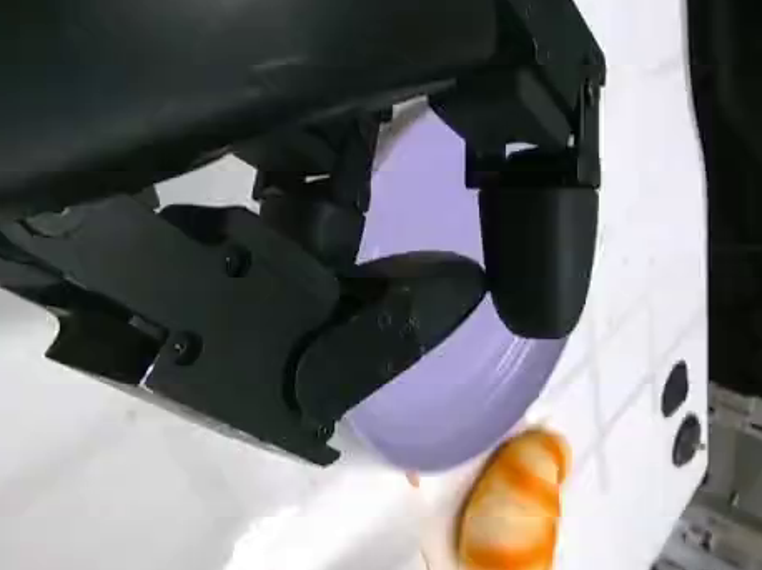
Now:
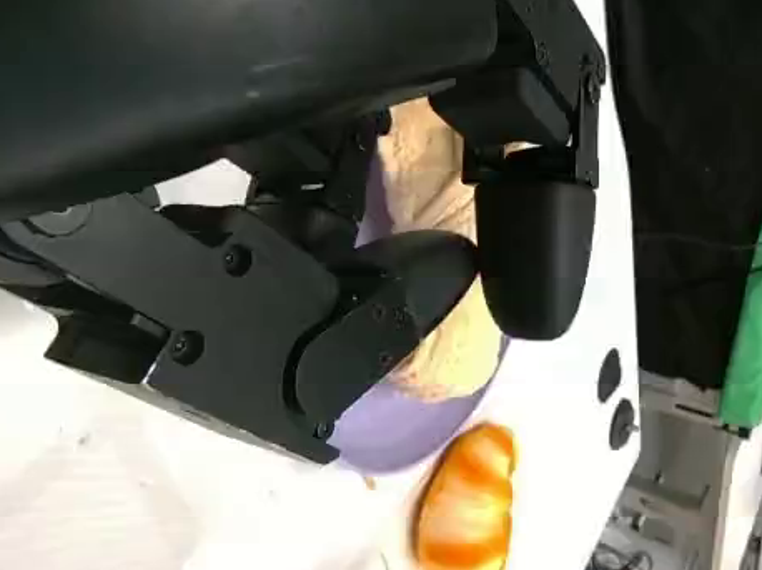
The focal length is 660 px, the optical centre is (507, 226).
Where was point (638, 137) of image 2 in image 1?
[722, 143]
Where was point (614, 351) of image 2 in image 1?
[682, 364]
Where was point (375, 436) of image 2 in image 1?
[419, 434]
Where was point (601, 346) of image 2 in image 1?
[667, 358]
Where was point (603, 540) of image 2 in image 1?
[669, 556]
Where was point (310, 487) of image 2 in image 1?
[351, 479]
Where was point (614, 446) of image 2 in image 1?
[677, 462]
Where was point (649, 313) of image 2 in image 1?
[726, 327]
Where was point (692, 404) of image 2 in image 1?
out of view
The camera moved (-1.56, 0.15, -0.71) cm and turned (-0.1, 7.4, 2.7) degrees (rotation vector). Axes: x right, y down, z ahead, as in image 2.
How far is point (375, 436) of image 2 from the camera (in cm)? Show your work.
Match in image 1: (419, 434)
Lens distortion: small
Without the rotation = (419, 434) rotated by (0.1, -7.4, -2.7) degrees = (341, 444)
Parallax in x = 341 - 375 = -34 px
Pixels from centre = 341 - 507 = -166 px
Depth = (focal length * move right - pixels from centre * move ahead) / parallax = (660 * (-1.56) - (-166) * (-0.71)) / (-34) = (-1029.6 - 117.86) / (-34) = -1147.46 / (-34) = 33.7 cm
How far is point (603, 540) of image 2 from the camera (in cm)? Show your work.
Match in image 1: (669, 556)
Lens distortion: small
Without the rotation = (669, 556) rotated by (0.1, -7.4, -2.7) degrees = (596, 541)
Parallax in x = 596 - 603 = -7 px, too small to triangulate
Estimated depth: about 194.8 cm
